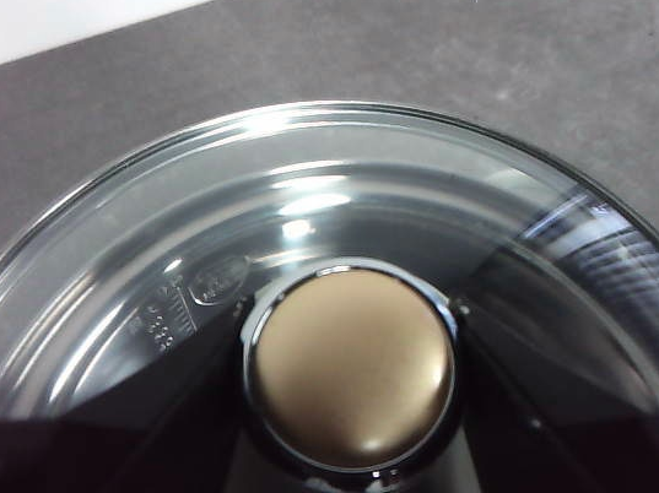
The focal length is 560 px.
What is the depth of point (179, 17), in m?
0.561
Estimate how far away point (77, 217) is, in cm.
16.7
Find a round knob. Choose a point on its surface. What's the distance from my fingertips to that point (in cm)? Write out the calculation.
Where the fingertips would meet: pixel (350, 311), depth ≈ 13.3 cm
Round knob: pixel (354, 369), depth ≈ 9.8 cm
Ahead = object depth - fingertip depth = 9.8 - 13.3 = -3.5 cm
Right of the fingertips ≈ 0.1 cm
Down from the fingertips ≈ 0.3 cm
Distance = sqrt(ahead^2 + right^2 + down^2) = sqrt((-3.5)^2 + 0.1^2 + 0.3^2) = 3.5 cm
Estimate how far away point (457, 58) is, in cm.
51.5
